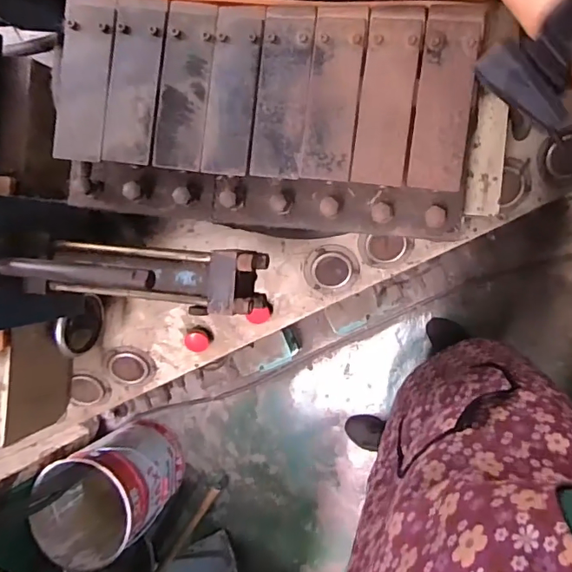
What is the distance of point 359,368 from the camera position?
1.56m

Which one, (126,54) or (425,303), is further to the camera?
(425,303)

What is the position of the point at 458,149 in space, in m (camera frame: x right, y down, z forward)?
(0.153, -0.120, 0.405)

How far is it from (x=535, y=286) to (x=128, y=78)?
1.28 m

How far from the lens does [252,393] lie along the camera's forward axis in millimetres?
1650

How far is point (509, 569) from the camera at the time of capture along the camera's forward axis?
234 mm

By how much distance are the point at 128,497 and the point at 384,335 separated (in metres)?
0.84

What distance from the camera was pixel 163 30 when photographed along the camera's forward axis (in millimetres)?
461

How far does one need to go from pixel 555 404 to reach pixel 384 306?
0.95m

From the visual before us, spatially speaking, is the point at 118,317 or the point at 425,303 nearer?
the point at 118,317

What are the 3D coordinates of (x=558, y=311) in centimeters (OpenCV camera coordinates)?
(80.1, 7.4, 135.4)

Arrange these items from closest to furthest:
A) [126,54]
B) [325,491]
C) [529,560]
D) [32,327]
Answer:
[529,560] < [126,54] < [32,327] < [325,491]

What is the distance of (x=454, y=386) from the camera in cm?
62.3

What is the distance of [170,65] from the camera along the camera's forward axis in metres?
0.46

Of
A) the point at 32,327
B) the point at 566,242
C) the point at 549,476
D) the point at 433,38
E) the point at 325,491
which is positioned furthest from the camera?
the point at 325,491

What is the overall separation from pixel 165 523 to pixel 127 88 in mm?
1712

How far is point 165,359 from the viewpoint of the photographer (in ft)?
2.96

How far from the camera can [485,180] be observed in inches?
19.87

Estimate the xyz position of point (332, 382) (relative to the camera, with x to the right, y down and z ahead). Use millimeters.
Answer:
(157, 309, 1583)

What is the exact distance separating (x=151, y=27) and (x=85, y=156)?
5.52 inches

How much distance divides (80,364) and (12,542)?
33.32 inches

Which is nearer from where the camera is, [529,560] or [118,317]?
[529,560]

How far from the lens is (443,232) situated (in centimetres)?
45.3
